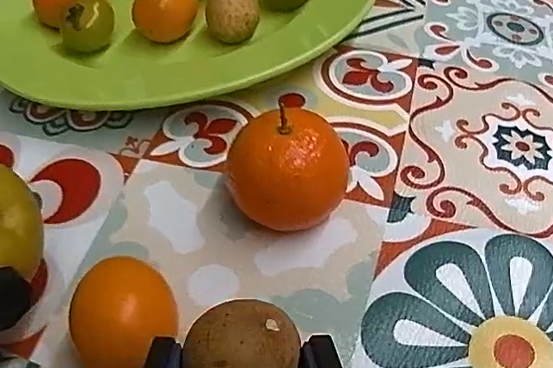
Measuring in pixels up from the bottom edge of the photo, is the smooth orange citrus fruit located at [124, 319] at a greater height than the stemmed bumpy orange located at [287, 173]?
No.
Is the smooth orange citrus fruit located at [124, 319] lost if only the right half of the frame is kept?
Yes.
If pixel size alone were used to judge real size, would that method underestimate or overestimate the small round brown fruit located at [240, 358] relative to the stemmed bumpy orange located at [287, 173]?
Overestimate.
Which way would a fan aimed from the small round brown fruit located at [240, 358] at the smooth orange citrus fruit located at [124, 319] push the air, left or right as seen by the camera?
Left.
